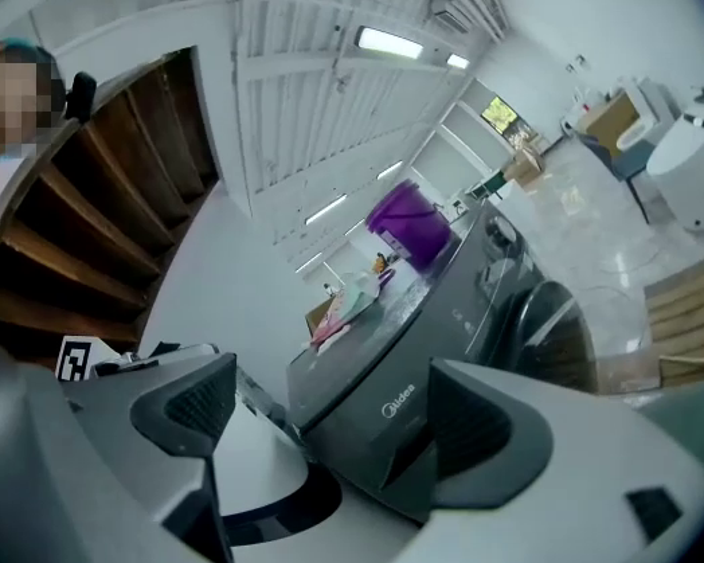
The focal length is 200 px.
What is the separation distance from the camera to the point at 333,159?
3125 millimetres

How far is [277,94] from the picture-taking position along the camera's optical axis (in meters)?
1.399

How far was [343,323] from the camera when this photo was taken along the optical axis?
51.4 centimetres

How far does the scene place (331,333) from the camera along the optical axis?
1.739 ft

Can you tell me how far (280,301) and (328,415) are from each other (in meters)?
1.554

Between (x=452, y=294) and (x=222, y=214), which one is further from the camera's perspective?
(x=222, y=214)

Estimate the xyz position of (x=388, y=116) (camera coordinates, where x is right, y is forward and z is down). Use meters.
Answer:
(0.825, 3.324, -3.289)

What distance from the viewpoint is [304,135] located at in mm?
2188

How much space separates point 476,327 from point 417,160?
19.694 ft

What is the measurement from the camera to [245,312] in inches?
58.77

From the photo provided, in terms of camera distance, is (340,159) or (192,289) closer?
(192,289)

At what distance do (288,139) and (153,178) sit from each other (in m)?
1.646

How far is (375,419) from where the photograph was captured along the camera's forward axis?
20.0 centimetres

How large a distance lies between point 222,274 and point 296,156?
1956 millimetres

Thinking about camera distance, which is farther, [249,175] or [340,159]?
[340,159]

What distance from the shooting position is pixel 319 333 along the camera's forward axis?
0.564m

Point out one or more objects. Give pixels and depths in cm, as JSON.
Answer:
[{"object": "logo", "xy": [401, 399], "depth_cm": 21.4}]

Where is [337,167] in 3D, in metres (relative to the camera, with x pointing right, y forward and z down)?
(-0.237, 3.486, -2.163)
